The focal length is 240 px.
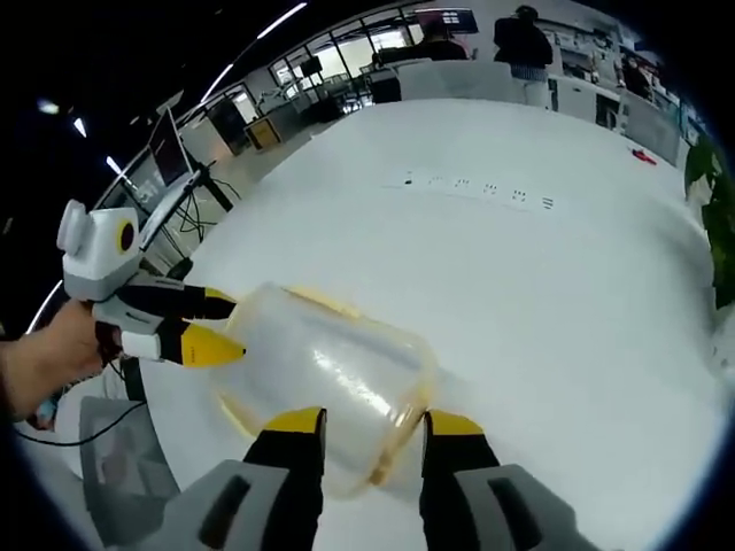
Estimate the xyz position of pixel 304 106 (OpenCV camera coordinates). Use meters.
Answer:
(-1.267, -3.705, 3.564)

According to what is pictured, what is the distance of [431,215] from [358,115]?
27.94 inches

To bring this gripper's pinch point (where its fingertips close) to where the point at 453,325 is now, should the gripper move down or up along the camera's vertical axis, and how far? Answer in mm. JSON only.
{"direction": "up", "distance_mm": 28}

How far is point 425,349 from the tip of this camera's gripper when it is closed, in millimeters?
80

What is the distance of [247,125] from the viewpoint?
3.47 m

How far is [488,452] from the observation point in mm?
63

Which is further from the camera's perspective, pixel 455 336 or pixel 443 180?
pixel 443 180

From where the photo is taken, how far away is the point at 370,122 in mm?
610

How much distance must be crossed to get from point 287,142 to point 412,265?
177.68 inches

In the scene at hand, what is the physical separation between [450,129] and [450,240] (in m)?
0.37

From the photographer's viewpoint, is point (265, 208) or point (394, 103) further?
point (394, 103)

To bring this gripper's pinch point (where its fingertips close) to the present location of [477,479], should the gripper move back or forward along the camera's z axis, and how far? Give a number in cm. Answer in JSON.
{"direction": "back", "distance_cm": 7.9}

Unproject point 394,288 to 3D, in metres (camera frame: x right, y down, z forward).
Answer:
(0.026, -0.006, 0.246)

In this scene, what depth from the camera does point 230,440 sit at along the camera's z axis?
205mm

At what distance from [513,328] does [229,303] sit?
0.26m

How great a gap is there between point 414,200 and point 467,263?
0.14m

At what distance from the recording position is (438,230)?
0.27 metres

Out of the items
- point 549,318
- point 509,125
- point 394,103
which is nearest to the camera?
point 549,318

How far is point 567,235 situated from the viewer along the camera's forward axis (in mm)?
205

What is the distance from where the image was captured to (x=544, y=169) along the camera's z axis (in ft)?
0.91

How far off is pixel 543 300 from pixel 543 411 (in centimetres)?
10.2

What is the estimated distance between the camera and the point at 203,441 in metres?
0.21

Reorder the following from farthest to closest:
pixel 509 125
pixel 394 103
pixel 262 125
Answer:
1. pixel 262 125
2. pixel 394 103
3. pixel 509 125

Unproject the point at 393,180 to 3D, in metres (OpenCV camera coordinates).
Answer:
(0.039, -0.185, 0.361)

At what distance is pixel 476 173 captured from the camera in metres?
0.31

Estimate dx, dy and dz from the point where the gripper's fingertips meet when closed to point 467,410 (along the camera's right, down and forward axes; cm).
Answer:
(6.5, 3.5, 3.4)

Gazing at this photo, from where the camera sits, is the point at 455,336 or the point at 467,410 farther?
the point at 455,336
